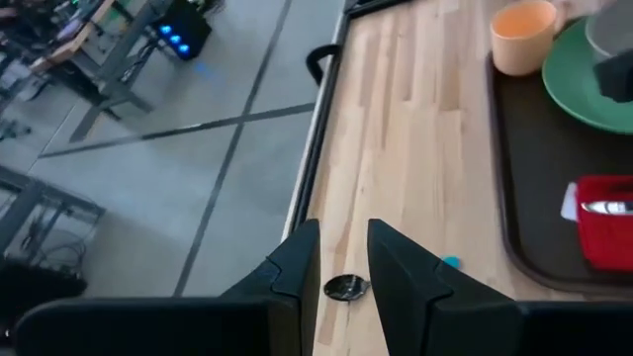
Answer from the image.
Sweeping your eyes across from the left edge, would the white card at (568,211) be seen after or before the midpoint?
After
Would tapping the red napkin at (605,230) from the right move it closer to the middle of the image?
Yes
